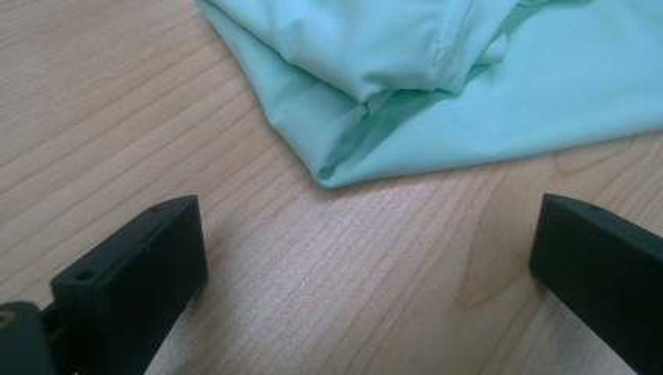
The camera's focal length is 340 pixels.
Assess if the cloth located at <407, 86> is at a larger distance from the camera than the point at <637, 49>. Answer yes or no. No
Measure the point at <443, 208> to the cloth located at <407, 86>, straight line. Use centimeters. 3.8 cm
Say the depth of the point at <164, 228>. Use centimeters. 7.0 cm
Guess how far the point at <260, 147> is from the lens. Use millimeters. 115 mm
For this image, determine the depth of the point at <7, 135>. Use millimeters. 118 mm
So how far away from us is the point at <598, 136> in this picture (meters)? 0.112 m
